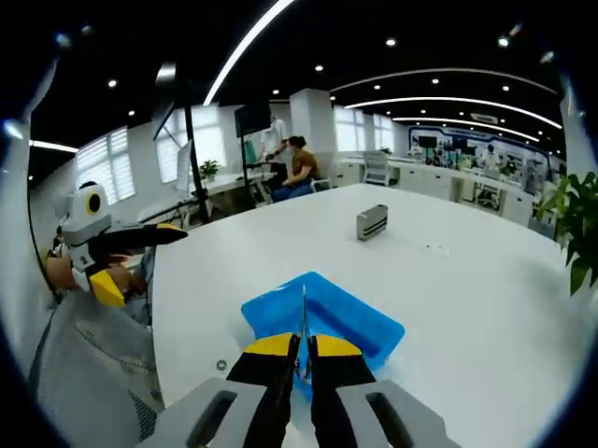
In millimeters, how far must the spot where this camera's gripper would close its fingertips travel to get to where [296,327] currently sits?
147

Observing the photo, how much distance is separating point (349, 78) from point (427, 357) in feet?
13.98

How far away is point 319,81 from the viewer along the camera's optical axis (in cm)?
300.9

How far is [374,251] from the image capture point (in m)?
0.43

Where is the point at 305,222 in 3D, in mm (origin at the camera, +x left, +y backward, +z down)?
(-11, -631, -53)

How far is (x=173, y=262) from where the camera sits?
468 millimetres

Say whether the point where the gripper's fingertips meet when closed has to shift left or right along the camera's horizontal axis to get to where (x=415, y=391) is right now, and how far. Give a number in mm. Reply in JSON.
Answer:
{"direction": "right", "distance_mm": 122}

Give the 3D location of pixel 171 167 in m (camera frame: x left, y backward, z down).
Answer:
(2.681, -3.251, -1.485)

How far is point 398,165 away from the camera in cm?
236.2

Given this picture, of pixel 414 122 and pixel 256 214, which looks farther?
pixel 414 122

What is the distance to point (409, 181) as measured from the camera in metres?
2.21

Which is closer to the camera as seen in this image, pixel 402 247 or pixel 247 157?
pixel 402 247

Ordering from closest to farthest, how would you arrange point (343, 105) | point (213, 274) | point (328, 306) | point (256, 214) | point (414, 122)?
point (328, 306) < point (213, 274) < point (256, 214) < point (343, 105) < point (414, 122)

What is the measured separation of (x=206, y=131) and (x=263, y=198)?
2.58 metres

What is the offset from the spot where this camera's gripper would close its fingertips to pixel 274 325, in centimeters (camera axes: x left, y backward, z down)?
(4.3, -13.8, 6.1)

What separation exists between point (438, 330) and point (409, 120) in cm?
711.5

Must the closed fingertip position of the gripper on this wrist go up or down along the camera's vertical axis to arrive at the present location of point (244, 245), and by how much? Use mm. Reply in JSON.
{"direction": "up", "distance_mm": 46}

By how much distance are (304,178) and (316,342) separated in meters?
2.15

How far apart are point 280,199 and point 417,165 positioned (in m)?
1.77

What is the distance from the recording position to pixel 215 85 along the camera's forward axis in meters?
2.23

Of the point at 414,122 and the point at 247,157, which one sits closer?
the point at 247,157

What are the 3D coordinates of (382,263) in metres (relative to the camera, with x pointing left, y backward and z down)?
(-0.167, -0.383, 0.050)

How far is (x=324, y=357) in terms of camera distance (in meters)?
0.08

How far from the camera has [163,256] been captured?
51.1cm

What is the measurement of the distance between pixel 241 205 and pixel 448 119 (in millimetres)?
5850

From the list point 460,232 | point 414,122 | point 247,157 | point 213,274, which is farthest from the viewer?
point 414,122

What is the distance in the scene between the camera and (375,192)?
3.100ft
